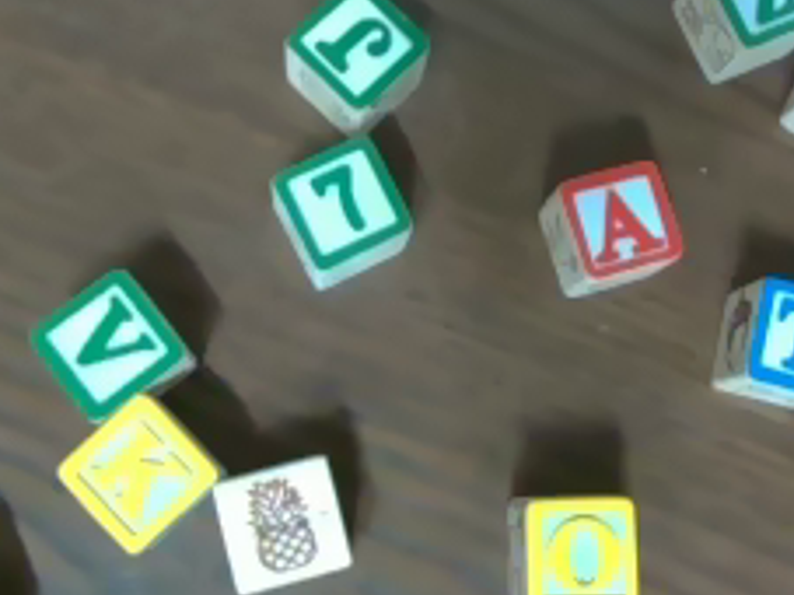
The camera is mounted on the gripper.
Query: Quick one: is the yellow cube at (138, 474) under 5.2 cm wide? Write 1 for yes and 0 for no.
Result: 1
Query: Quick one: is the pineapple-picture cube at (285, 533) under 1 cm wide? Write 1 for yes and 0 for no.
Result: 0
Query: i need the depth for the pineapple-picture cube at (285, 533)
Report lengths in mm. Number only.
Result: 293
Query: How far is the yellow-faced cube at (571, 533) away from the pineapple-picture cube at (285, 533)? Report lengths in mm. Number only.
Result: 75
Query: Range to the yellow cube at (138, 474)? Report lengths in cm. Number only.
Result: 29.2
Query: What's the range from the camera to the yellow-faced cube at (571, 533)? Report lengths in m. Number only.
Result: 0.303
